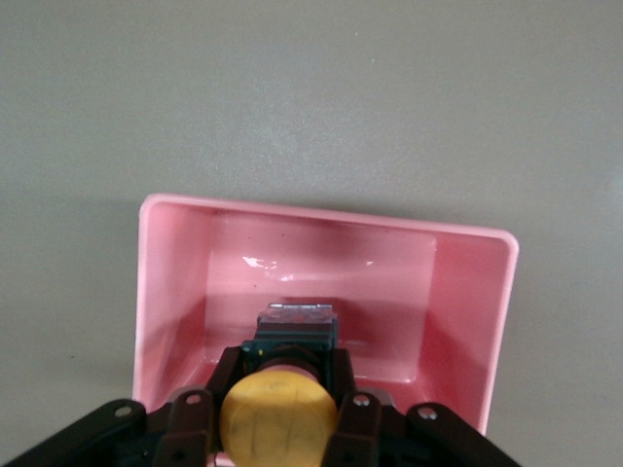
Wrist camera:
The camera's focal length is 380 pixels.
Estimate the true distance between the yellow button at pixel (278, 418) and the spot at pixel (169, 279). [cm] No need to be exact.
8 cm or so.
how far the spot at pixel (148, 217) from the spot at pixel (376, 389)
[cm] No need to be exact.
My estimate is 15 cm.
camera to the yellow button at pixel (278, 418) distance pls
[cm] No need to be exact.
Depth: 11 cm.
How far from the spot at pixel (226, 425) is the spot at pixel (391, 375)? [cm] No need to be exact.
About 13 cm apart.
I'd like to know which is nearer the camera: the spot at pixel (555, 53) or the spot at pixel (148, 217).
The spot at pixel (148, 217) is closest.
If you stretched a string from the spot at pixel (447, 70) straight to the spot at pixel (555, 53), how long would it be? [cm] No need to be exact.
About 6 cm apart.
Okay, the spot at pixel (376, 389) versus the spot at pixel (169, 279): which one's closer to the camera?
The spot at pixel (169, 279) is closer.
How far does the spot at pixel (447, 70) lie from the point of view of this shot? [cm] No need to be exact.
Around 20 cm.
